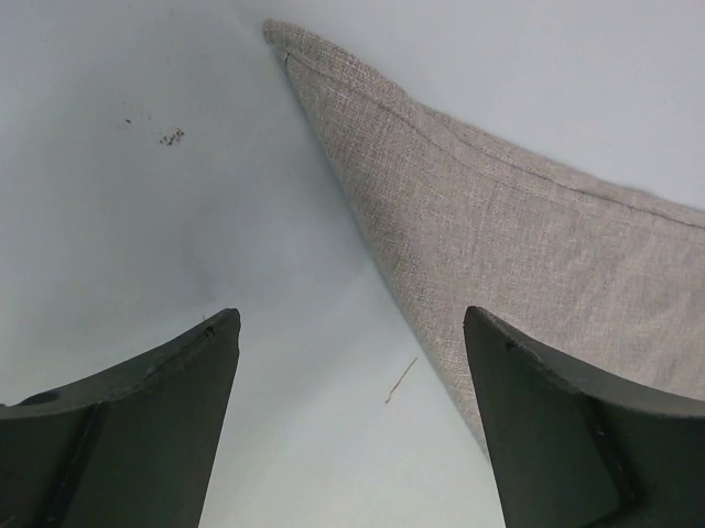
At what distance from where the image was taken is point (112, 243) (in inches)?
5.55

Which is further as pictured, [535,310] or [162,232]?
[535,310]

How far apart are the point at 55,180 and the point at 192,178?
0.133ft

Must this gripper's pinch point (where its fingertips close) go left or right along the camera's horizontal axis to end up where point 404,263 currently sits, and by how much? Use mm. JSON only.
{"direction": "right", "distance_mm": 24}

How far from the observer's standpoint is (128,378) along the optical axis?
85 millimetres

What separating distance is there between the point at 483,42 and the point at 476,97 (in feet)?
0.084

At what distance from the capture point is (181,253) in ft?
0.493

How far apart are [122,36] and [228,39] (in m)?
0.034

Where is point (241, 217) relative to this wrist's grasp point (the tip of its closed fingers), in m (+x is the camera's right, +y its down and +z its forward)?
(-0.040, -0.035, 0.009)

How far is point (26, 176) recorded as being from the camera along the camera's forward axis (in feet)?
0.426

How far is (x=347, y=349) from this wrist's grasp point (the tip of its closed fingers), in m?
0.039

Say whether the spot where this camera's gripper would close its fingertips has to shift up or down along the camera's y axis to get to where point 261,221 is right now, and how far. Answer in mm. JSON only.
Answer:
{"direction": "up", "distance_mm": 33}

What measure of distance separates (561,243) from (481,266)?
0.192ft

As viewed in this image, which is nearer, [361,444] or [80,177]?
[80,177]

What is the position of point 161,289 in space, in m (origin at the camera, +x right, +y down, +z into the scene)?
(-0.067, 0.009, 0.149)

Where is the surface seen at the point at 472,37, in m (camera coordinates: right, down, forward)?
(0.054, -0.103, 0.196)

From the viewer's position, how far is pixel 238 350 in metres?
0.148

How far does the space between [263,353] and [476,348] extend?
3.16 inches

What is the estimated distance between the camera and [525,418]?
98 millimetres

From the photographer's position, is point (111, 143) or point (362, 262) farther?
point (362, 262)

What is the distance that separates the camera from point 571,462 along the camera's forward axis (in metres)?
0.077

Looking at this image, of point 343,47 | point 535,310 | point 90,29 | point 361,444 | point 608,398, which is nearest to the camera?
point 608,398

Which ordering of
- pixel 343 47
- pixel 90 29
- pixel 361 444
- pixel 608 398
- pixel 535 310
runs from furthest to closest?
pixel 535 310 > pixel 361 444 > pixel 343 47 > pixel 90 29 > pixel 608 398

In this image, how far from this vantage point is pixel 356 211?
0.581ft

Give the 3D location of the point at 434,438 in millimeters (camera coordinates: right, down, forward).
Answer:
(39, 86, 209)

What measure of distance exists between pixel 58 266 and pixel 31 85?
0.181 feet

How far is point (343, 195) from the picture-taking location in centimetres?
17.5
